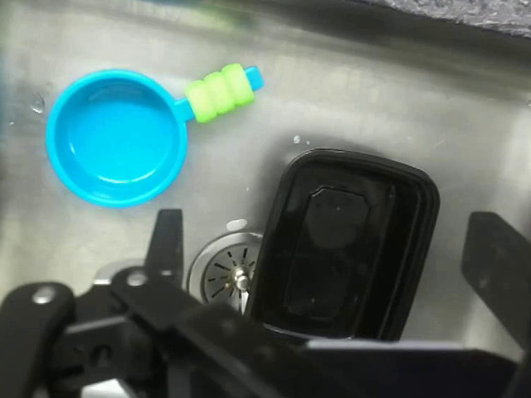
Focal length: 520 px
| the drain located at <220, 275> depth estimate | 525 millimeters. |
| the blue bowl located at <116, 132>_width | 117 millimeters. |
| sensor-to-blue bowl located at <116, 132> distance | 473 millimeters. |
